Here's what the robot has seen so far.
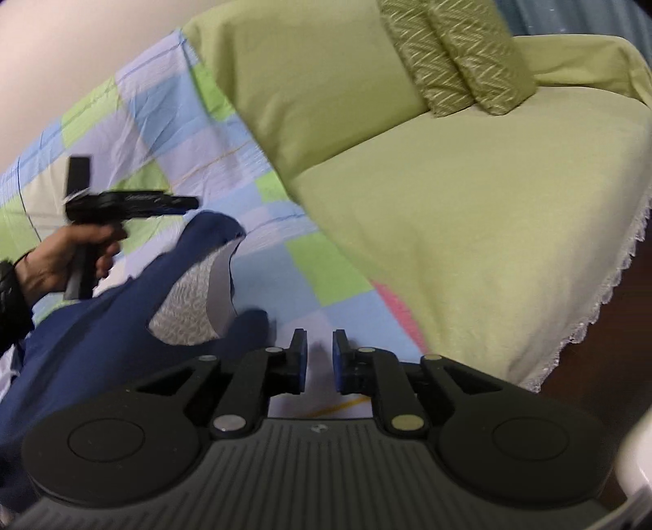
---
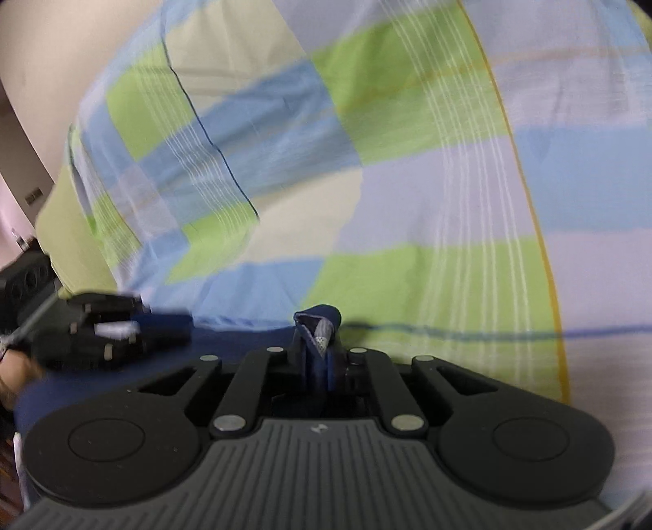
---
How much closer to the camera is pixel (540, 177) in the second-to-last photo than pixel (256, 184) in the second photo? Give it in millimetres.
116
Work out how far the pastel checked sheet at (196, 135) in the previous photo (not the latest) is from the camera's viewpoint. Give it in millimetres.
512
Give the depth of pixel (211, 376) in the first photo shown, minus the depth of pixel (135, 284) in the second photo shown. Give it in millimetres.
-442
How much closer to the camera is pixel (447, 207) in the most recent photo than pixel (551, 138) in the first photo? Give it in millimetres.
111
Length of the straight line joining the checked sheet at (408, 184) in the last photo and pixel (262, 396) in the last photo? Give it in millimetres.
257
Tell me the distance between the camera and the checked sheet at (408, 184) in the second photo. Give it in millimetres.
278
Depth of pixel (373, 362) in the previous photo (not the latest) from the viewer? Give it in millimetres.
91
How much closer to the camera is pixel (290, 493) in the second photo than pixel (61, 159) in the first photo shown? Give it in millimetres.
398
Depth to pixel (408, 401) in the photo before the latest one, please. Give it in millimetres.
65
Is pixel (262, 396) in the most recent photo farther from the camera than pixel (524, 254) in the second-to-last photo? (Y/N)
N.
